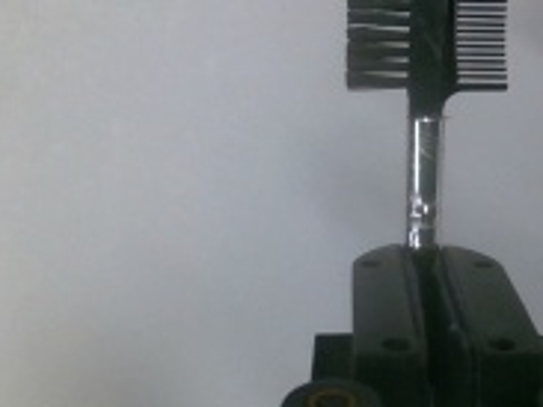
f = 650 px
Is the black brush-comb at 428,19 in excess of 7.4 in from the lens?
no
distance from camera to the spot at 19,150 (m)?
about 0.226 m
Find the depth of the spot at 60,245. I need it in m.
about 0.209 m
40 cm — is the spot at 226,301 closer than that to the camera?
yes
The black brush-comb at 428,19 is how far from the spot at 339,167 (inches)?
about 3.9 in
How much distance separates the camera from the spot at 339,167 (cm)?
about 18.1 cm
